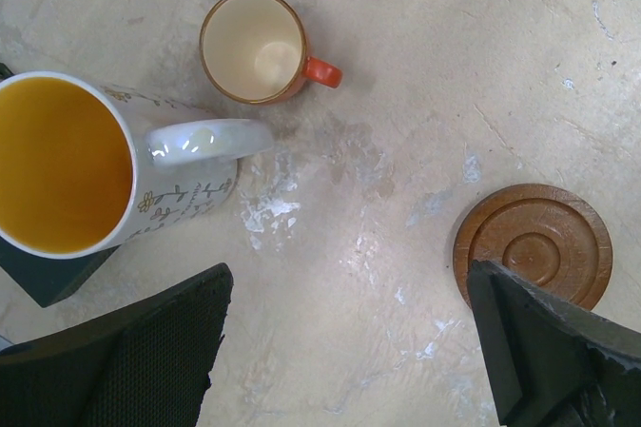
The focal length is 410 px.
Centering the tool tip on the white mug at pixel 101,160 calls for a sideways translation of 173 millimeters left.
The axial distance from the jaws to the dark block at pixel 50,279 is 79 millimeters.
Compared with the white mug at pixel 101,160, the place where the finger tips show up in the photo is lower.
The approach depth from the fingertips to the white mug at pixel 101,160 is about 118 millimeters.
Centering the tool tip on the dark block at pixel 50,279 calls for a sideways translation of 234 millimeters left.
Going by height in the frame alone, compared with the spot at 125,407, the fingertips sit higher.
